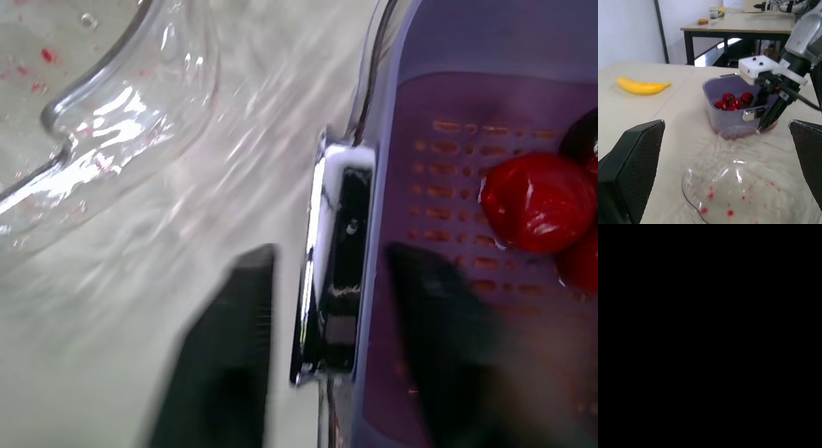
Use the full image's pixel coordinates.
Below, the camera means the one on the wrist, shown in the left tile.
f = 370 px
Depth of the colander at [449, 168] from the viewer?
12.8 centimetres
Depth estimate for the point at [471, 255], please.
12.8 centimetres
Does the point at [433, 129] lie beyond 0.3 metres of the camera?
No
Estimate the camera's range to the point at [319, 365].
7.8 centimetres
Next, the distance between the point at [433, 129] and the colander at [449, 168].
1.5 centimetres
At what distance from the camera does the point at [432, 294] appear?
7.4 centimetres
